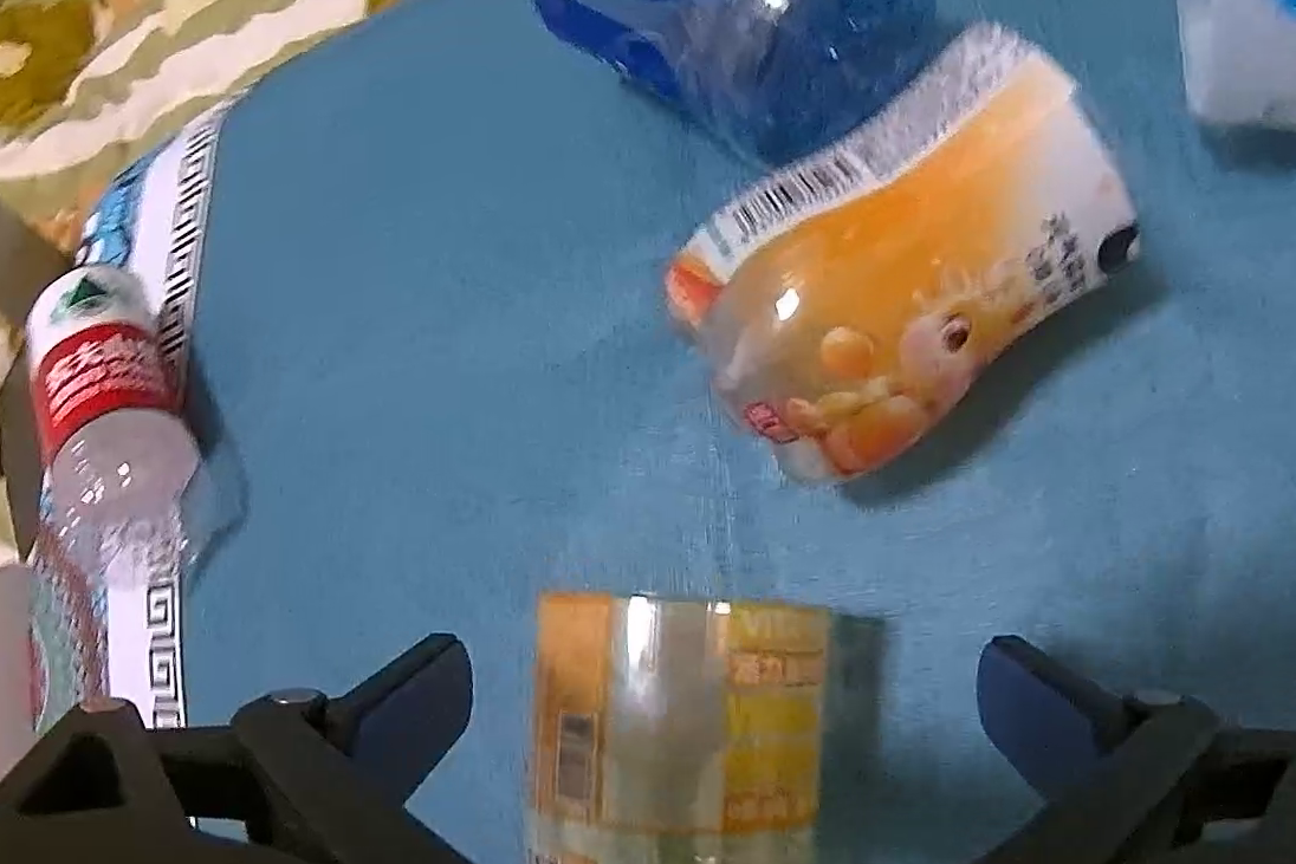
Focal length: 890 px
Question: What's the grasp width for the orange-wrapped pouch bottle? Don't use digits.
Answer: Two inches.

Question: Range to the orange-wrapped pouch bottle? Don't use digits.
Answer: Six inches.

